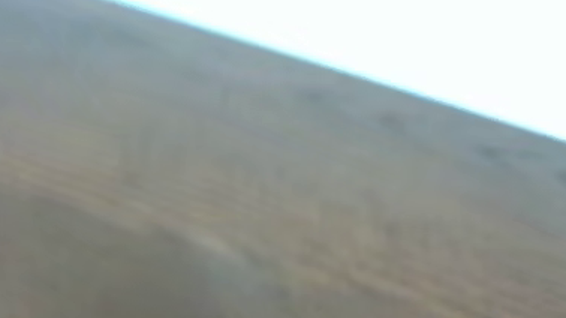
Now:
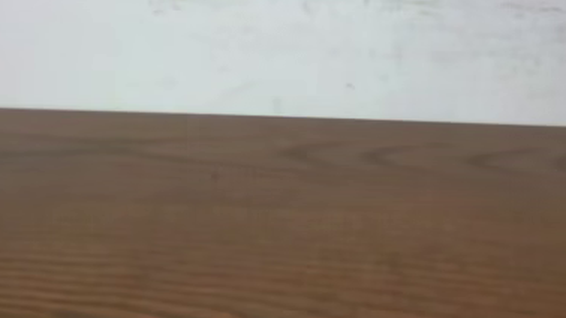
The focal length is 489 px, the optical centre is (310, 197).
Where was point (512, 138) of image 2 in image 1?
[521, 139]
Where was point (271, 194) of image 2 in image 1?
[279, 129]
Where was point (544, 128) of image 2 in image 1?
[552, 138]
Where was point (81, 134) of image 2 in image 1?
[88, 12]
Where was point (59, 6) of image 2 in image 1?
out of view
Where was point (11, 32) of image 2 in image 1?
out of view
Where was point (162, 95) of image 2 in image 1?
out of view
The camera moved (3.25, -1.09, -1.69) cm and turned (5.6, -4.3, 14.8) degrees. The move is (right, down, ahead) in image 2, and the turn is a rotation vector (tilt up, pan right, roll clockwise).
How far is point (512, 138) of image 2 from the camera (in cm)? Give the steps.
Same point in image 1: (521, 139)
Lens distortion: small
Corrected for the turn = (521, 139) rotated by (-5.6, 4.3, -14.8) degrees = (546, 128)
Shift in x = 546 - 512 = 34 px
Pixels from centre = 546 - 310 = 236 px
Depth = (focal length × move right - pixels from centre × move ahead) / shift = (489 × 3.25 - 236 × (-1.69)) / 34 = (1589.25 - (-398.84)) / 34 = 1988.09 / 34 = 58.5 cm
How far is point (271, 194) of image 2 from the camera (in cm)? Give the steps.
Same point in image 1: (279, 129)
Lens distortion: small
Corrected for the turn = (279, 129) rotated by (-5.6, 4.3, -14.8) degrees = (305, 182)
Shift in x = 305 - 271 = 34 px
Pixels from centre = 305 - 310 = -5 px
Depth = (focal length × move right - pixels from centre × move ahead) / shift = (489 × 3.25 - (-5) × (-1.69)) / 34 = (1589.25 - 8.45) / 34 = 1580.8 / 34 = 46.5 cm
